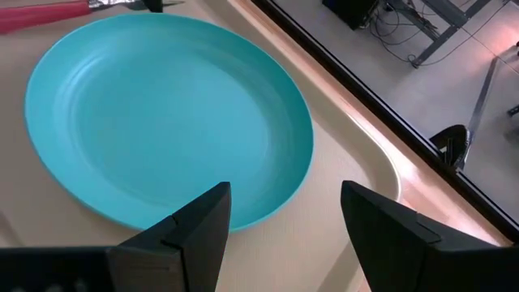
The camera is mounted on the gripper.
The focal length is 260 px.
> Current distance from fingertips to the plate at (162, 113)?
approximately 19.3 cm
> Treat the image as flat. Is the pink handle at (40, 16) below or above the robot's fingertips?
above
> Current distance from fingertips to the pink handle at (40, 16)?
approximately 29.9 cm
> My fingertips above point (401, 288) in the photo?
yes
